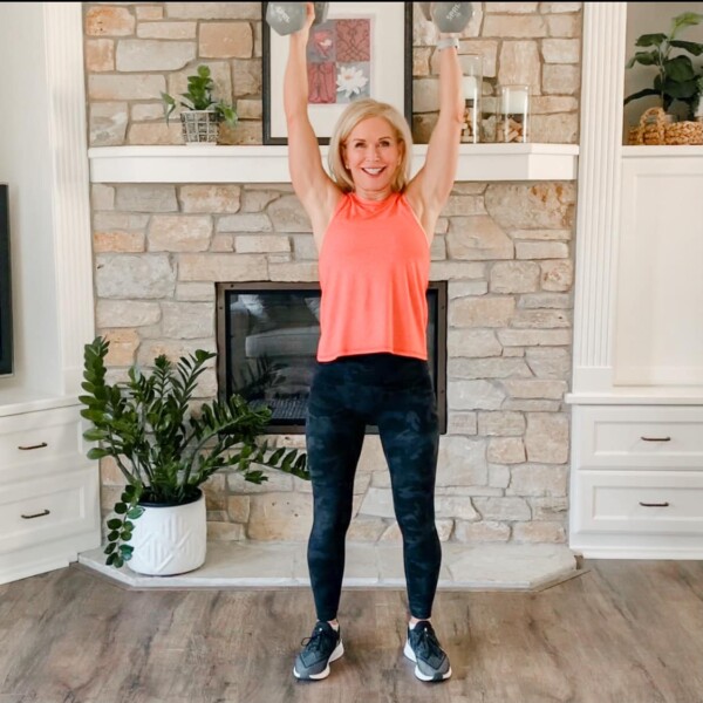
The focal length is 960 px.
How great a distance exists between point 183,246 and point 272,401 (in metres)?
0.66

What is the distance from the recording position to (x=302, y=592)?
3137mm

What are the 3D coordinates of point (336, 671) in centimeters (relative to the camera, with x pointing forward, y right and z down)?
(256, -4, 86)

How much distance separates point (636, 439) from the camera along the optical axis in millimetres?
3424

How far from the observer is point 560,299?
3406 millimetres

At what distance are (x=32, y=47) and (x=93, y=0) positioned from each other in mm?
2634

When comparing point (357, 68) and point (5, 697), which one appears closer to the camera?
point (5, 697)

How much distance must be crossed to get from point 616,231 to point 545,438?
781mm

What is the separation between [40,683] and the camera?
2.48m

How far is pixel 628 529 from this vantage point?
3469 mm

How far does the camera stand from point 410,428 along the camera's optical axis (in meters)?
2.37

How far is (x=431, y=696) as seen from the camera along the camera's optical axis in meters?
2.43

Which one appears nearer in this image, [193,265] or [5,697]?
[5,697]

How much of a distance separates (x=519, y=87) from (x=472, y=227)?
0.50 m

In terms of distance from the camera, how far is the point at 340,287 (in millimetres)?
2346

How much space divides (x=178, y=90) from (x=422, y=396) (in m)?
1.58

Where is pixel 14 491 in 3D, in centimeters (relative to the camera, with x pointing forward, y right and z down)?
(325, -114, 48)

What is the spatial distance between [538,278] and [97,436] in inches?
63.9

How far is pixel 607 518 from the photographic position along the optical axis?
3.47 meters

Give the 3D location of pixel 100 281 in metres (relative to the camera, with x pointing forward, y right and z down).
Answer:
(3.42, -0.90, -0.25)
